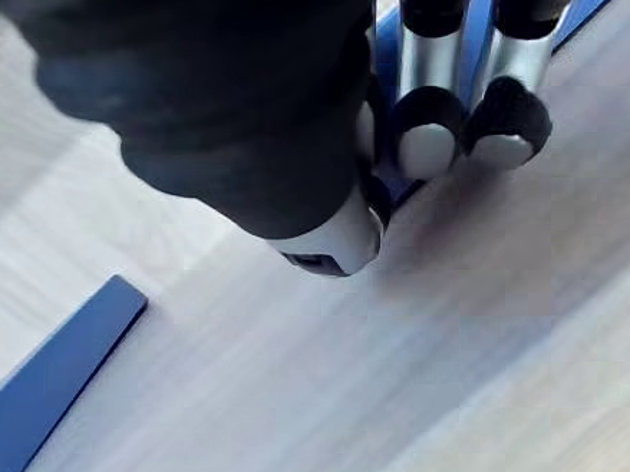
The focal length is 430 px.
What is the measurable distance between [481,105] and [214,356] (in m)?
0.164

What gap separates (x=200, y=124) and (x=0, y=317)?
46.1 centimetres

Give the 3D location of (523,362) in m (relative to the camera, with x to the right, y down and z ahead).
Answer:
(0.040, 0.024, 0.080)

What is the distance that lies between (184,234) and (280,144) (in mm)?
362

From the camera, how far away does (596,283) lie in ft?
0.259

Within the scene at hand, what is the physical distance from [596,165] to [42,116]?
0.406m

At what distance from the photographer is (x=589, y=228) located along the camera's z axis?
0.296ft

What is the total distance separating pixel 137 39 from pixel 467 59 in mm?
159

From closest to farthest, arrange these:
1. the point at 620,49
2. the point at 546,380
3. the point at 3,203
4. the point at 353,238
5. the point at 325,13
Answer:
the point at 325,13 → the point at 546,380 → the point at 353,238 → the point at 620,49 → the point at 3,203

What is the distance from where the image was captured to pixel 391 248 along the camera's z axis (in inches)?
6.27

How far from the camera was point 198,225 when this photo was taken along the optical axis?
0.405 metres

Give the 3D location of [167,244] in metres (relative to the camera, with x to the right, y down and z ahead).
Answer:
(-0.134, 0.007, 0.409)

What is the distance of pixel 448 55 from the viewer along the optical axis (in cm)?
12.7

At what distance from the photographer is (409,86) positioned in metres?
0.136

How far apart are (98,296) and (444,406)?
364mm

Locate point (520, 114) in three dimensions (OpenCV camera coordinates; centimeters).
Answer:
(5.7, -3.4, 11.3)

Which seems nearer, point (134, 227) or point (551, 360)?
point (551, 360)

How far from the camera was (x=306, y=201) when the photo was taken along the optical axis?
0.080m

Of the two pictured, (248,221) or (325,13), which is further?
(248,221)

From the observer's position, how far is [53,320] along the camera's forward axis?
424 millimetres

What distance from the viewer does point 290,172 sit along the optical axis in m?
0.070

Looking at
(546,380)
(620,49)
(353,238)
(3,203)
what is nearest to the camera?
(546,380)

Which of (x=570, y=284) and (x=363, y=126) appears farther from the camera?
(x=363, y=126)
